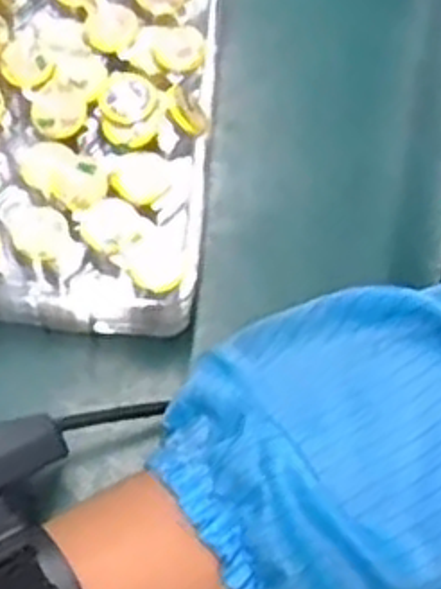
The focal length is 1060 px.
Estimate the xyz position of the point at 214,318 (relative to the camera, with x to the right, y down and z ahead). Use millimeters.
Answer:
(-3, 9, 399)

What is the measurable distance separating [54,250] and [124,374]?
5.7cm

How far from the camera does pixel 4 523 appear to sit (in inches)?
12.17

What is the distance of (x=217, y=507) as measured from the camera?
30.6cm

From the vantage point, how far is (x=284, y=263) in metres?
0.412

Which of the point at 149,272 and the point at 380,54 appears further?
the point at 380,54

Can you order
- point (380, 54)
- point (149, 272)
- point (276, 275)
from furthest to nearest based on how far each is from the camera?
point (380, 54)
point (276, 275)
point (149, 272)

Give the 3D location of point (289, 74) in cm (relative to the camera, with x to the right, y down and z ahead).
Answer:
(2.8, -9.0, 45.3)

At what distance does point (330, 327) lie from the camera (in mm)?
354

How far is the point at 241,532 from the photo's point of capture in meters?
0.303

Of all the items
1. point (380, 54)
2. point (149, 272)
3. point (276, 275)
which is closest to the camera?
point (149, 272)

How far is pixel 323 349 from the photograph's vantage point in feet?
1.148

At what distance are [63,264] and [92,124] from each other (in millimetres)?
51

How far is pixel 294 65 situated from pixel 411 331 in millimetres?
161

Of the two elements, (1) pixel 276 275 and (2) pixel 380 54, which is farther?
(2) pixel 380 54

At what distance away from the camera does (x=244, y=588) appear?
0.990 ft

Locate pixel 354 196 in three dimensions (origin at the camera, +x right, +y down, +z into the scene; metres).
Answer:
(0.052, -0.038, 0.425)

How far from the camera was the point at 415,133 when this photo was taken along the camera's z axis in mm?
435

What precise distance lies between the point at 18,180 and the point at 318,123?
134 mm

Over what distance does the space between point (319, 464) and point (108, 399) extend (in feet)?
0.342

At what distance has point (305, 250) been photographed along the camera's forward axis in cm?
41.4

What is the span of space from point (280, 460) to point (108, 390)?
106mm

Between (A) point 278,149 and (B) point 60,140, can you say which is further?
(A) point 278,149
